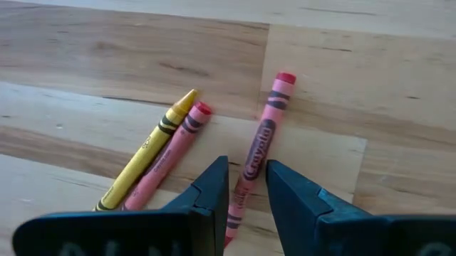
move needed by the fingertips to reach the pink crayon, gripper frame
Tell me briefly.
Approximately 0.2cm to the right, 0.8cm up and 0.1cm forward.
